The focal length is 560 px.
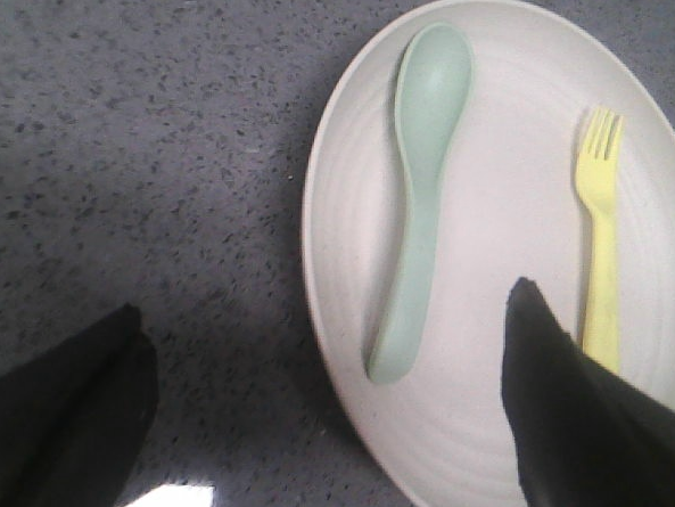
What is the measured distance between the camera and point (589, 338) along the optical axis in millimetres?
258

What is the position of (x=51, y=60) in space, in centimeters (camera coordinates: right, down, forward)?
(-9.8, -6.6, 19.1)

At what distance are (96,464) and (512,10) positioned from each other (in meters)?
0.247

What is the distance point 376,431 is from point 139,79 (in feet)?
0.498

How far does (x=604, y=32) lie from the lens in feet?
1.069

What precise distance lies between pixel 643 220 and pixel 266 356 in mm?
210

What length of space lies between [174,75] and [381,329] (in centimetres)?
12.2

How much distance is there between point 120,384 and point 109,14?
0.530 feet

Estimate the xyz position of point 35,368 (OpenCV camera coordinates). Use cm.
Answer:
(-4.3, 1.6, 8.2)

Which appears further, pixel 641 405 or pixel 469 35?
pixel 469 35

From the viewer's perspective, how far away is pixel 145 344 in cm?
10.3

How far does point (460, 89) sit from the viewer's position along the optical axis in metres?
0.239

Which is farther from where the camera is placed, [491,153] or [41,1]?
[491,153]

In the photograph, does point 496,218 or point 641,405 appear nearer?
point 641,405

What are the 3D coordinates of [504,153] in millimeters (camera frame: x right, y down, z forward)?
(80, -48, 266)

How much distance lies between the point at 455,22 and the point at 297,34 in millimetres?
70

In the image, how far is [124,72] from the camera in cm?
20.0

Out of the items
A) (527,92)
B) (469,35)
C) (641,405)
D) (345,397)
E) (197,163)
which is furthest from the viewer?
(527,92)

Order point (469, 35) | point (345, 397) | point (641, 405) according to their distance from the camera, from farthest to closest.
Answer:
1. point (469, 35)
2. point (345, 397)
3. point (641, 405)

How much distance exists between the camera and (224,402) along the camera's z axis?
0.634 feet

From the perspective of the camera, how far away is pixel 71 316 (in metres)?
0.178

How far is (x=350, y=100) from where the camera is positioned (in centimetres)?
20.8

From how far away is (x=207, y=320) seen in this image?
0.196 metres
